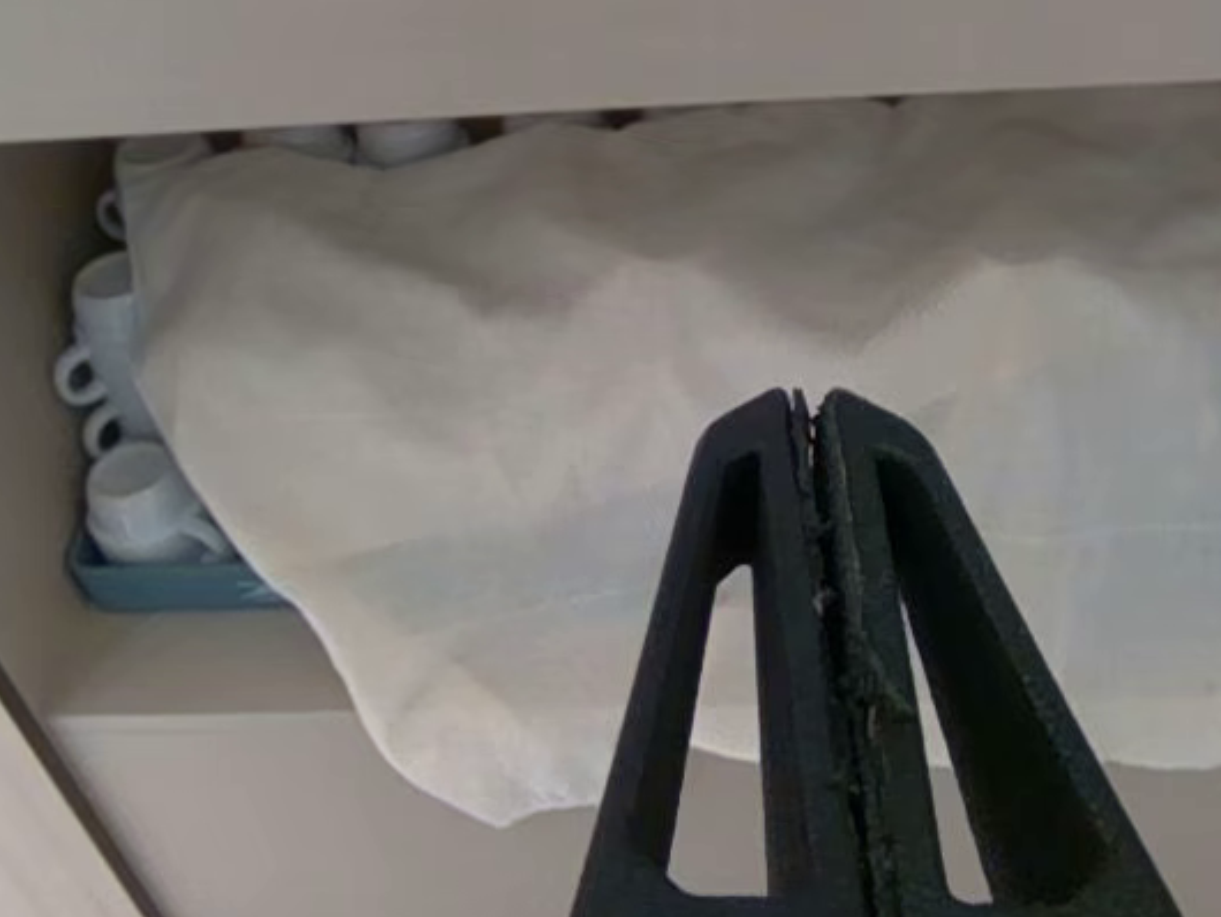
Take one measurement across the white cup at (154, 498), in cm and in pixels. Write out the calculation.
Actual size ≈ 7.3 cm
Edge pixels: (151, 444), (159, 561)
Size in pixels = √((159 − 151)² + (561 − 444)²) = 117 px
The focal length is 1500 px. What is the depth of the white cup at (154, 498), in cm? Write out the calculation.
Depth = focal length × actual size / size in pixels = 1500 × 7.3 / 117 = 93.6 cm
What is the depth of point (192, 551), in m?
0.939
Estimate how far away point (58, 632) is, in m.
0.930
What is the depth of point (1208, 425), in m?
0.813
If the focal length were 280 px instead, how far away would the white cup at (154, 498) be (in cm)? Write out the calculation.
Depth = focal length × actual size / size in pixels = 280 × 7.3 / 117 = 17.5 cm
